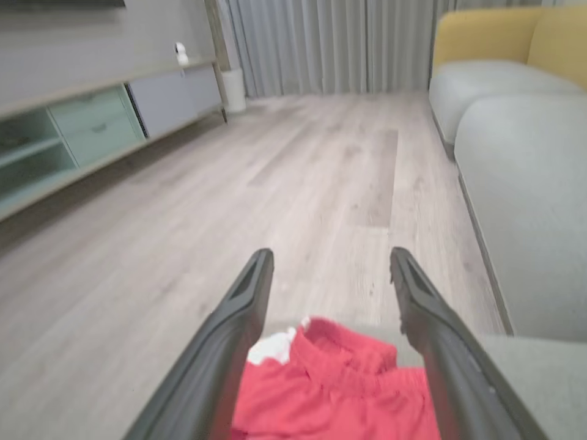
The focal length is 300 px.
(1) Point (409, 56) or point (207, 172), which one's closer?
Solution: Point (207, 172) is closest.
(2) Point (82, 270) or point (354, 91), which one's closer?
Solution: Point (82, 270) is closest.
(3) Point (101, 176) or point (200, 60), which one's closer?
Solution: Point (101, 176) is closest.
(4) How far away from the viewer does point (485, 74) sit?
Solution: It's about 4.8 ft away.
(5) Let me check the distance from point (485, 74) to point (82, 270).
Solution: About 6.6 ft.
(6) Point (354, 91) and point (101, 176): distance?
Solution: Approximately 8.3 ft.
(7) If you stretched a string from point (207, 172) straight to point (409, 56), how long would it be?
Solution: About 7.9 ft, straight-line.
